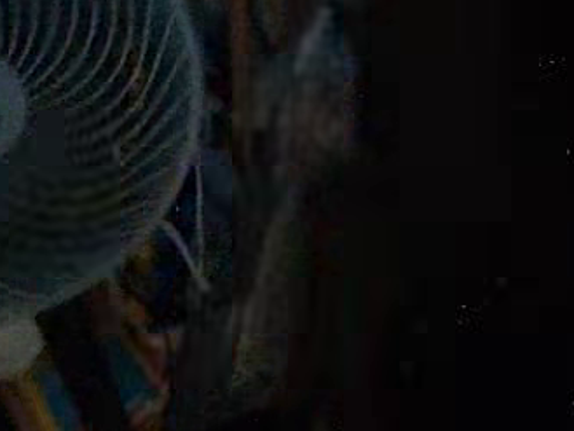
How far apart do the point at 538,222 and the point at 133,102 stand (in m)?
0.360

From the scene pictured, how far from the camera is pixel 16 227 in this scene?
1.288ft

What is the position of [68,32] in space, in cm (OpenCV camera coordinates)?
(-11.1, -9.4, 36.7)

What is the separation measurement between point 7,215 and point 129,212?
0.207 feet

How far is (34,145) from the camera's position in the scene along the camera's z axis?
15.05 inches

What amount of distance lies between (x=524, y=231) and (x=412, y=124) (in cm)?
1.2

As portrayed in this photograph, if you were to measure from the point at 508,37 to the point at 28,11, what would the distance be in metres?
0.354

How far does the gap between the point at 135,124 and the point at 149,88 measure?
22mm

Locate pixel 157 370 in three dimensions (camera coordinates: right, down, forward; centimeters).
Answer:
(-17.8, 21.5, 104.7)

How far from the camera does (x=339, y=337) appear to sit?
0.066 m

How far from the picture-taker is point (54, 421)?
1001 millimetres

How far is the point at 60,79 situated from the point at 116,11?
0.045 meters

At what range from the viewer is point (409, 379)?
6.4 cm

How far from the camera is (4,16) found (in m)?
0.357

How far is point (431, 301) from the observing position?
6.1 centimetres

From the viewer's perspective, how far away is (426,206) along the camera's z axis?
0.057 m

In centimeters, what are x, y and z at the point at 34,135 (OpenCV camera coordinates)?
(-13.1, -4.2, 38.0)

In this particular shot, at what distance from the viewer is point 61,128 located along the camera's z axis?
38.5cm
